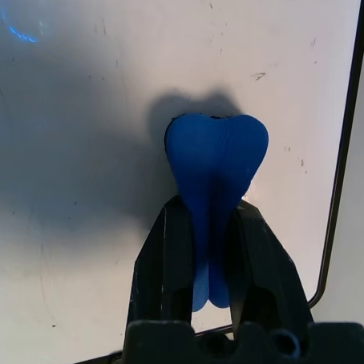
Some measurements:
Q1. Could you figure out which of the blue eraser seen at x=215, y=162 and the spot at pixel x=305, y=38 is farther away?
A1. spot at pixel x=305, y=38

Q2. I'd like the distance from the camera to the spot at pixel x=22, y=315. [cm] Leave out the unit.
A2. 13.5

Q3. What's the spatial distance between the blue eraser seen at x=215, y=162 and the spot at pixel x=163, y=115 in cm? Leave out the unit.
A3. 3.2

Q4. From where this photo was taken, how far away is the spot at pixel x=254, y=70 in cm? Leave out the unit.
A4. 13.1

